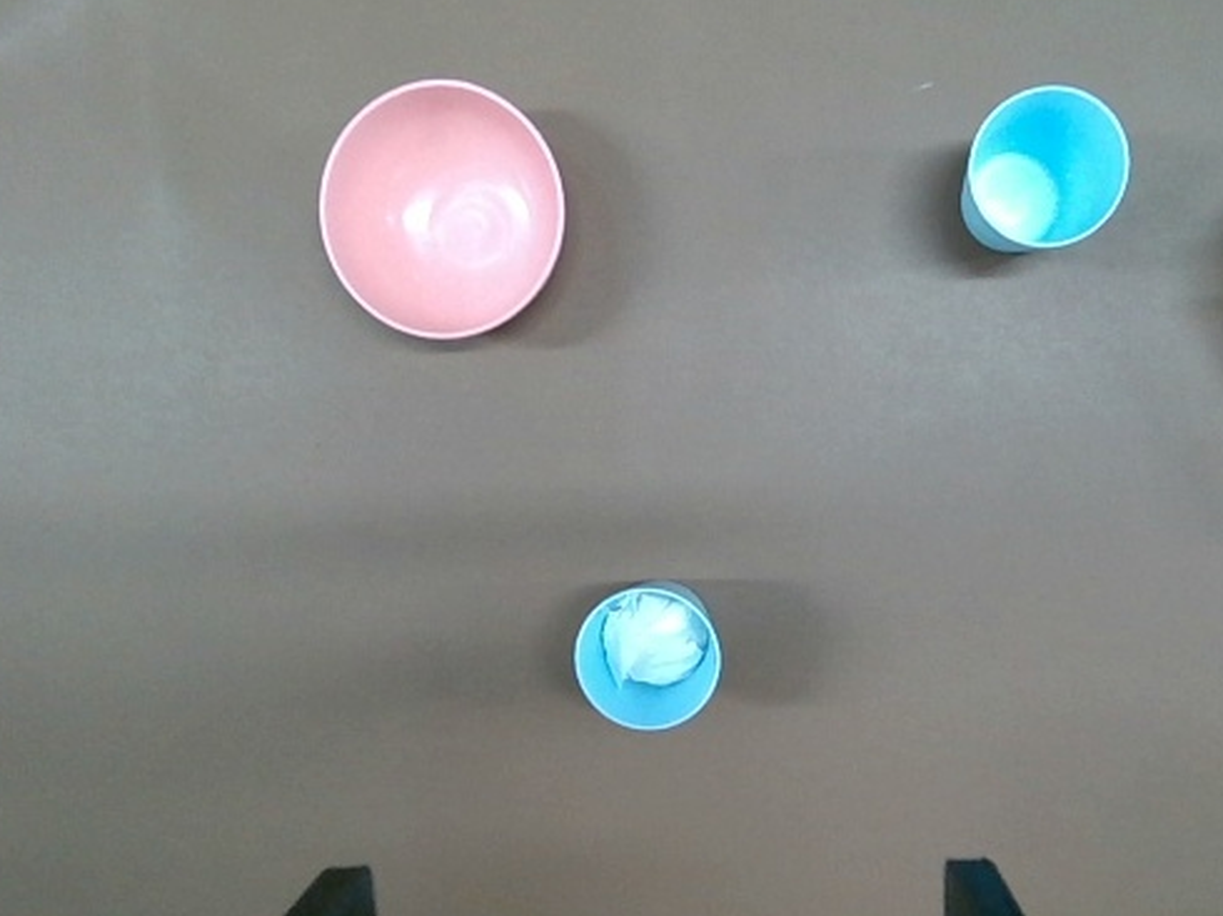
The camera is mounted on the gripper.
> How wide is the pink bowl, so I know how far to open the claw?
13.2 centimeters
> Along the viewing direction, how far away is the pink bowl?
55.5 centimeters
